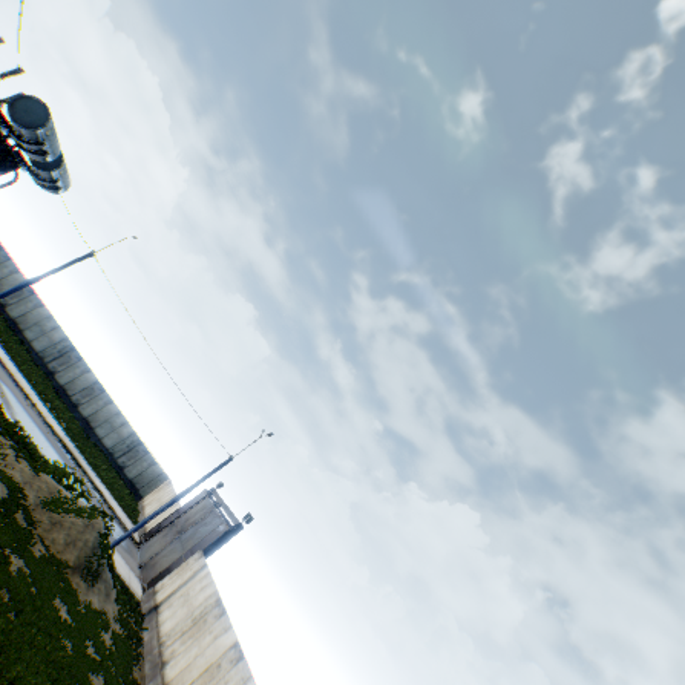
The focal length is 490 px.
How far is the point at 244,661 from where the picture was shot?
17.8 metres

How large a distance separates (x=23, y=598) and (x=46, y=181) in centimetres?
1215

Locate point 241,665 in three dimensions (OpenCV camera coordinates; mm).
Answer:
(-3472, 11232, 17717)

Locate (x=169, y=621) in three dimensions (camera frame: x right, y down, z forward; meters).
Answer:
(-7.94, 12.86, 23.65)

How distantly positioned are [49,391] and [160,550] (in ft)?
55.5

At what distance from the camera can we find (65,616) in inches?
699

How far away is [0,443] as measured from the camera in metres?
20.8

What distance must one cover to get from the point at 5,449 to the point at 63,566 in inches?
209

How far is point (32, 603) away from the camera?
15603 mm

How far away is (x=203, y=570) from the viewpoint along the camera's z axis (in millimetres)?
26517

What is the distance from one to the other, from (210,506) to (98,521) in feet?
45.2

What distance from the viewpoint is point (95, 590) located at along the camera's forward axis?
2142cm

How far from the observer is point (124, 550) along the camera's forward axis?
3235 cm

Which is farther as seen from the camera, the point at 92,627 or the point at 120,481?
the point at 120,481

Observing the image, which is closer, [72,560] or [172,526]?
[72,560]

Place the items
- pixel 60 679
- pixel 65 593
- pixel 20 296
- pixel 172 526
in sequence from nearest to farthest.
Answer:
pixel 60 679 → pixel 65 593 → pixel 172 526 → pixel 20 296

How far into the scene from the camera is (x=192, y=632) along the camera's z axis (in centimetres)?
2161

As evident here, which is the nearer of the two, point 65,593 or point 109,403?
point 65,593

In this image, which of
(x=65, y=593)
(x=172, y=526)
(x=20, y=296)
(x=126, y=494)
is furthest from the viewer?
(x=20, y=296)

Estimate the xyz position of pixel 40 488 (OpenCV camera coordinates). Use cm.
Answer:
(-1233, 593, 2109)

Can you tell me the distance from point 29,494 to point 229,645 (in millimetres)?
9828

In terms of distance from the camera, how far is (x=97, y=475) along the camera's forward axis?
39.5 metres

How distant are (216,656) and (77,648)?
15.9 feet
